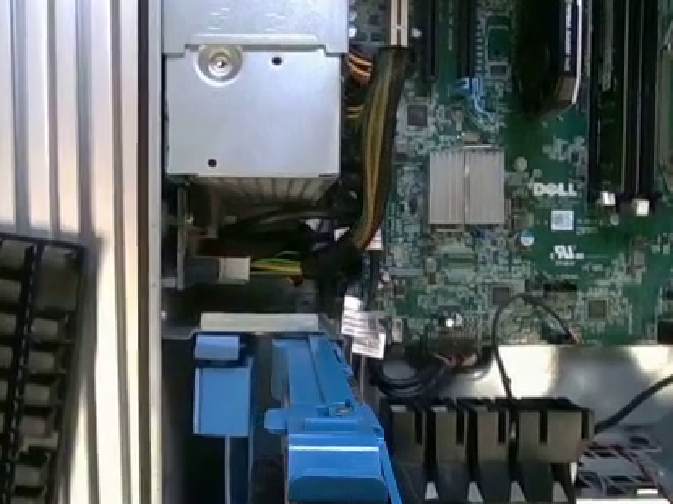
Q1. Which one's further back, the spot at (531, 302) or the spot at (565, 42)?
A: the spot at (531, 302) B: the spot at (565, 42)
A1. A

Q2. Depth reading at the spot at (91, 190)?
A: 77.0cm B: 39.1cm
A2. B

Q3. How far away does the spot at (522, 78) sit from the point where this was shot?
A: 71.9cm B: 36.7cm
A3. B

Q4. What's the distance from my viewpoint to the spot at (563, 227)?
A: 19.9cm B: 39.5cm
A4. B

